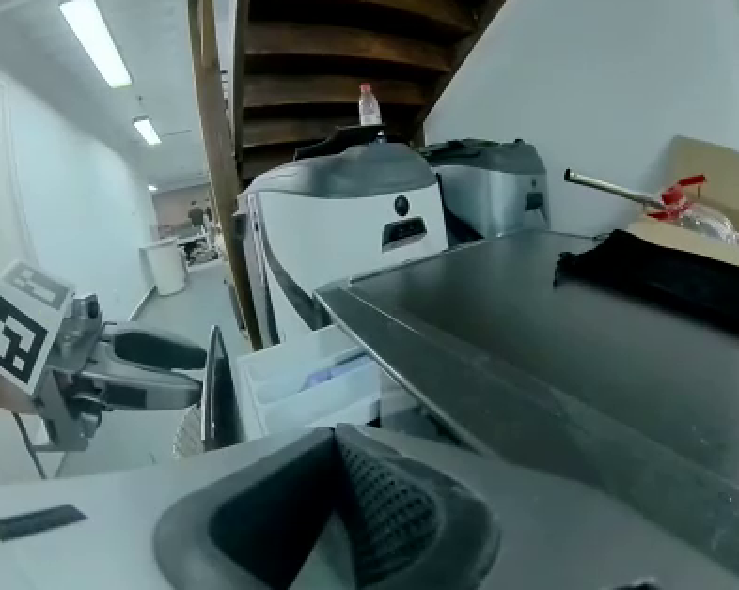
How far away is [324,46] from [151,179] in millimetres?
4117

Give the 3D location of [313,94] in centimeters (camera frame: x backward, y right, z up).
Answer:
(-124.4, -26.9, 102.2)

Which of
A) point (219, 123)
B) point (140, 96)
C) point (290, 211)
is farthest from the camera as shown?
point (140, 96)

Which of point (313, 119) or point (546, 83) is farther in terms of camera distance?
point (313, 119)

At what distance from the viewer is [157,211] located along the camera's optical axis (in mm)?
3696

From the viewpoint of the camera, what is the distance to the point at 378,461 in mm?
81

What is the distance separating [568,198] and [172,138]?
498.3cm

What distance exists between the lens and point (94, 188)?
2.166 m

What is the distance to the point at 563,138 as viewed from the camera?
1.113 m

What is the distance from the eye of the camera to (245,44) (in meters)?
0.832

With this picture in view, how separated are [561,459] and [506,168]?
1.113 meters

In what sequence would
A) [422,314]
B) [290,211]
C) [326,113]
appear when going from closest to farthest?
[422,314] < [290,211] < [326,113]

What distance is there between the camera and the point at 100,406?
17.3cm

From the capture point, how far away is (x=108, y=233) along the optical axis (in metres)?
2.414

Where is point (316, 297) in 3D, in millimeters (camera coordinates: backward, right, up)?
(-370, -69, -4)

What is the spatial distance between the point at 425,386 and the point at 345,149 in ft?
2.262

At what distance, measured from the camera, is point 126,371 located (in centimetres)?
17.2

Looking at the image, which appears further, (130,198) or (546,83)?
(130,198)

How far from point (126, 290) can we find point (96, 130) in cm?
202.3

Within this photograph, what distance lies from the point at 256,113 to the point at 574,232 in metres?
1.685

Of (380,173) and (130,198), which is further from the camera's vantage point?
(130,198)

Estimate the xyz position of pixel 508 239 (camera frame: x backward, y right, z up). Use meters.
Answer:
(-0.535, 0.277, 0.108)

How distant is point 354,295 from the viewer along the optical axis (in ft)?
1.148
